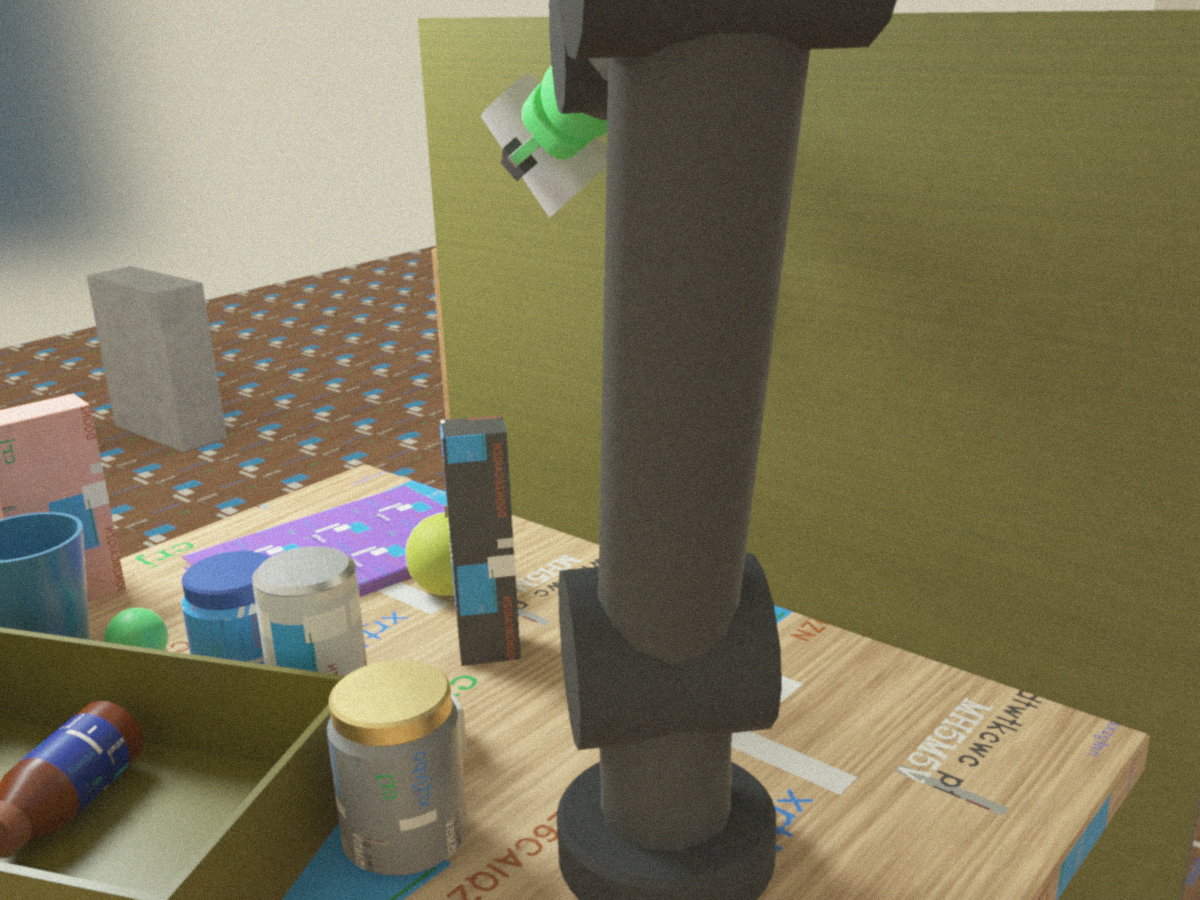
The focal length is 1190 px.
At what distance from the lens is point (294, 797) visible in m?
0.668

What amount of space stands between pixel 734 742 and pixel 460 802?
197mm

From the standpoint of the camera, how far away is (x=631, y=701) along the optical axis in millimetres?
588

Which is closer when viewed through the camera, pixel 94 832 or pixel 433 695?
pixel 433 695

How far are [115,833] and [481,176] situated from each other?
29.01 inches

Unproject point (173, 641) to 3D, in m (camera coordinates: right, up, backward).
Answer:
(-0.334, -0.150, -0.932)

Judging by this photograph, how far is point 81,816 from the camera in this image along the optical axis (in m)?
0.731

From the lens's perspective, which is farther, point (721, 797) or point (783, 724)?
point (783, 724)

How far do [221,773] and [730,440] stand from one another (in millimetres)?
451

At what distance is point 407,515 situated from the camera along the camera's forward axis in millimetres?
1113

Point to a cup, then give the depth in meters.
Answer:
(45, 576), 0.845 meters

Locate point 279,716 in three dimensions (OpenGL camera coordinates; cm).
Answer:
(-20.4, -17.0, -75.8)

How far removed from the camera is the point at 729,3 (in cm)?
37.7

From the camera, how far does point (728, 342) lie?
1.543ft

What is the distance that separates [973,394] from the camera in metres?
0.937

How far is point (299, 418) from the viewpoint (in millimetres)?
4164

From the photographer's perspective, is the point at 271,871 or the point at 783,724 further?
the point at 783,724

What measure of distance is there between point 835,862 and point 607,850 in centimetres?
13.6

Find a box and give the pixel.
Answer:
(481, 538)
